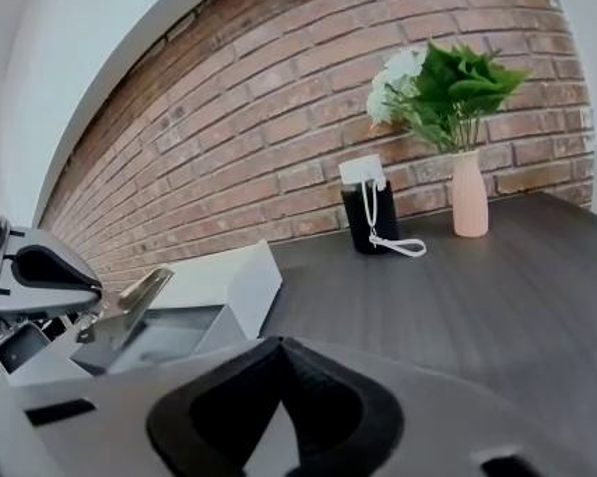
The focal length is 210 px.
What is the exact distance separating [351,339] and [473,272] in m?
0.173

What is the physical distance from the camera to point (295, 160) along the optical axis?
1.536 ft

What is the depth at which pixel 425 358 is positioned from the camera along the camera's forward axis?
152 millimetres

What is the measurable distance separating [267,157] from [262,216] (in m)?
0.152

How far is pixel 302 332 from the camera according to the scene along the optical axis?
0.232m

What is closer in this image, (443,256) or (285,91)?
(443,256)

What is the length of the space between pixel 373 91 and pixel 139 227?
2.955 feet

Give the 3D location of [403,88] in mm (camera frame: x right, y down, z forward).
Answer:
(144, -198, 234)

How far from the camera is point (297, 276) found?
0.363 meters

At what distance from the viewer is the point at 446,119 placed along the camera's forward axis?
0.768ft

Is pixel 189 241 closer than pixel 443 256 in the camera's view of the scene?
No

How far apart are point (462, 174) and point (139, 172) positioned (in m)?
0.894

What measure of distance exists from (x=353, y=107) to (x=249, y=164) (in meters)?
0.275

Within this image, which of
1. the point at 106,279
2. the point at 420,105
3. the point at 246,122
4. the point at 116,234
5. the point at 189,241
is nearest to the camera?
the point at 420,105

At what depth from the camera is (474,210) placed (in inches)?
10.76

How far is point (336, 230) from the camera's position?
50.7 centimetres

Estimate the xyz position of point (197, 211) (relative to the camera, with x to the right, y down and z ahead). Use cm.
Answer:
(-30.9, -8.2, 60.3)

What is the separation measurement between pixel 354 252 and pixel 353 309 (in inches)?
6.03

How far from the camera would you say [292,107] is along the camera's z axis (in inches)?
16.67

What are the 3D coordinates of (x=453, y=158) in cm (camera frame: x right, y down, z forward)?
(23.8, -11.9, 27.5)

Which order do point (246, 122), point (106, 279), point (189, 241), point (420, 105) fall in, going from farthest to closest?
point (106, 279) > point (189, 241) > point (246, 122) > point (420, 105)

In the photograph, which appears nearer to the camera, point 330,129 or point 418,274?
point 418,274

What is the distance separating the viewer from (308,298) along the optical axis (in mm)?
290
